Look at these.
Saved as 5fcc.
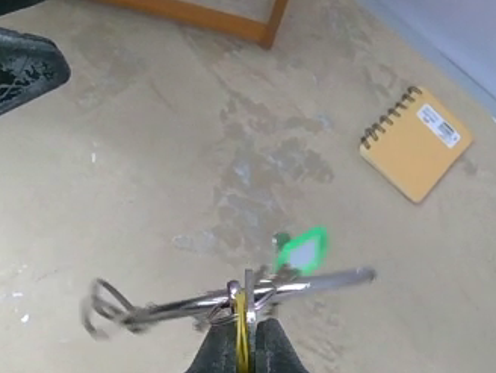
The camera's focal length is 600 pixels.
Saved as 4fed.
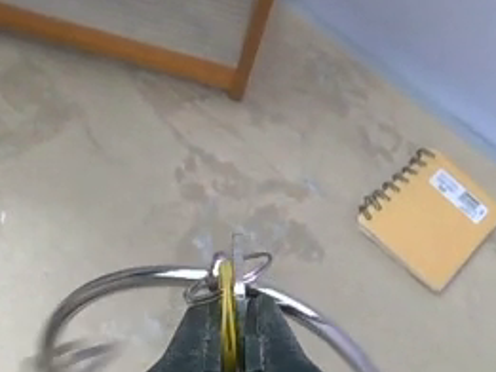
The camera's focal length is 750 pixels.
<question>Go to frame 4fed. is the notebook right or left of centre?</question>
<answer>right</answer>
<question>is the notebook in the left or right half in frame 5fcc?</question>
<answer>right</answer>
